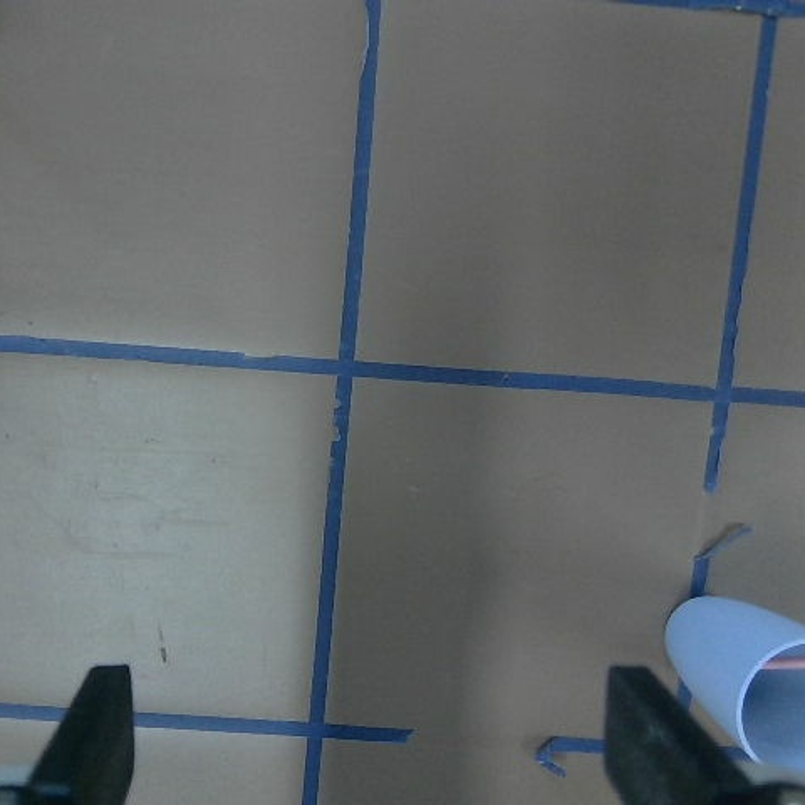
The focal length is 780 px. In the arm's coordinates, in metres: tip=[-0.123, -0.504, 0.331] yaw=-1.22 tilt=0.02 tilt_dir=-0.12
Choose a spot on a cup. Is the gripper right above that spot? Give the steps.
Cup: pixel (721, 641)
Going straight down, the gripper lands at: (317, 450)
Gap right in the image ≈ 0.229 m
Gap up in the image ≈ -0.106 m
Image right, in the arm's axes = (cos(yaw), sin(yaw)) = (cos(-1.22), sin(-1.22)) = (0.344, -0.939)
Image up, in the arm's axes = (-sin(yaw), cos(yaw)) = (0.939, 0.344)
Move = gap right × image right + gap up × image up = 0.229 × (0.344, -0.939) + (-0.106) × (0.939, 0.344) = (-0.021, -0.251) m
New position = tip + move = (-0.123, -0.504) + (-0.021, -0.251) = (-0.144, -0.755) m
Distance to move = √((-0.021)² + (-0.251)²) = 0.252 m
Lined up (within 0.02 m)? 0.252 ≥ 0.02, so no
